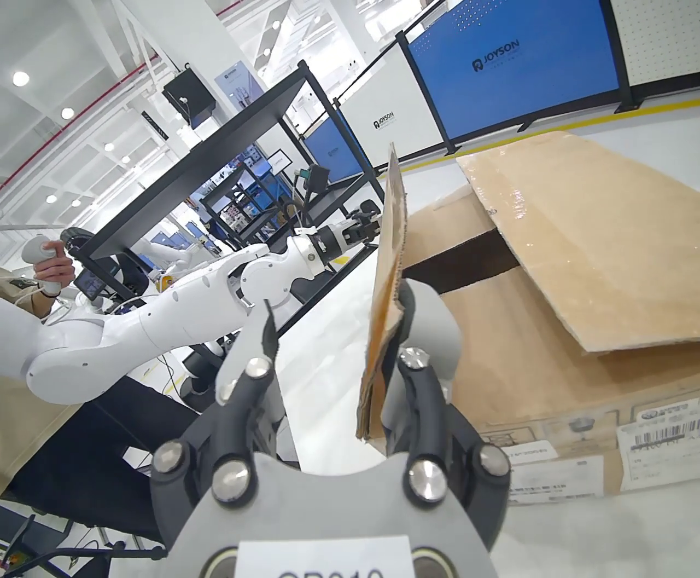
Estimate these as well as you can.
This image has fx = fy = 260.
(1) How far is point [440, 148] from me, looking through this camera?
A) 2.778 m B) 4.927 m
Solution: A
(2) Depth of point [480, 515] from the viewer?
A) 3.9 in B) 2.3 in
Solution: B
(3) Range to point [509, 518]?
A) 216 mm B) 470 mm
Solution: A
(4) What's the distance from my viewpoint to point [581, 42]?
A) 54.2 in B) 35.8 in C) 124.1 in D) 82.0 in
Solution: A
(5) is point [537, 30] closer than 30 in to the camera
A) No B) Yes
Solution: A
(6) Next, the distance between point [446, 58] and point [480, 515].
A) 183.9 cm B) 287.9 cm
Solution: B
